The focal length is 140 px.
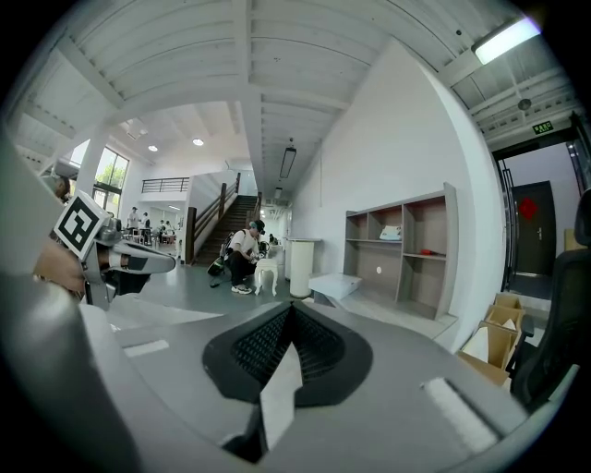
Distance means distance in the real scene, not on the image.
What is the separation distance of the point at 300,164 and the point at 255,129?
5.053 feet

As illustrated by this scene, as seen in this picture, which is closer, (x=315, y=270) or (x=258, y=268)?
(x=258, y=268)

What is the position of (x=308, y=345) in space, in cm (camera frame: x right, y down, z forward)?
(0.9, 7.6, 8.1)

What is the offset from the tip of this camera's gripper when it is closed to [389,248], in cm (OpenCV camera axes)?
(67.5, 4.2, 77.8)

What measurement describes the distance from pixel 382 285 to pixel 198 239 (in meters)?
3.747

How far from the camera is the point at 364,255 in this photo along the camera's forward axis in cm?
116.5

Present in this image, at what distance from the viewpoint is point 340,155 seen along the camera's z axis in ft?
5.352

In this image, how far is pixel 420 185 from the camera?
646 mm

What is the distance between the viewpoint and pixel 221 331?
0.200ft

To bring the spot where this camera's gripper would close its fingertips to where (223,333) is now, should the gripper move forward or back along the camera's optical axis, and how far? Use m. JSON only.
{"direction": "back", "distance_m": 0.047}

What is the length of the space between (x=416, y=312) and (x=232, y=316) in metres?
0.824

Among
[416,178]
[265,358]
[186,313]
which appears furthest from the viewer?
[186,313]

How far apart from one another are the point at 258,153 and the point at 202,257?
273.0 cm

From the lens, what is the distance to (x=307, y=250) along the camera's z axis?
5.586 ft

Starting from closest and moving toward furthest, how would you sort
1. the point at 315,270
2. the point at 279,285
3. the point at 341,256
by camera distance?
the point at 341,256, the point at 279,285, the point at 315,270

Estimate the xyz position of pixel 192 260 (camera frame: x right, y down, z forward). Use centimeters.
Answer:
(-234.3, 57.8, 275.6)

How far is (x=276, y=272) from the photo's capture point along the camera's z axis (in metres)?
1.707

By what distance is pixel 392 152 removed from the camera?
828mm

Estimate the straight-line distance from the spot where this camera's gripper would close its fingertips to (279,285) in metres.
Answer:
2.136

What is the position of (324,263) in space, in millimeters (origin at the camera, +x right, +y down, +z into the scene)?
(433, 428, 2015)

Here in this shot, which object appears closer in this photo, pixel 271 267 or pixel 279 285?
pixel 271 267

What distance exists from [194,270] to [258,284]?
175.4cm

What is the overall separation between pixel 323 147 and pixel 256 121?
119.9 centimetres

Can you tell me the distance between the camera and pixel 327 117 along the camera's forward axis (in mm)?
1750

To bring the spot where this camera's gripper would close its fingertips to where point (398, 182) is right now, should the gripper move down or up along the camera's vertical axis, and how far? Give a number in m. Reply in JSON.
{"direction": "up", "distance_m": 0.417}

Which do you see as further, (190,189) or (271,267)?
(190,189)

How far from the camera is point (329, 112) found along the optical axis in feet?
5.356
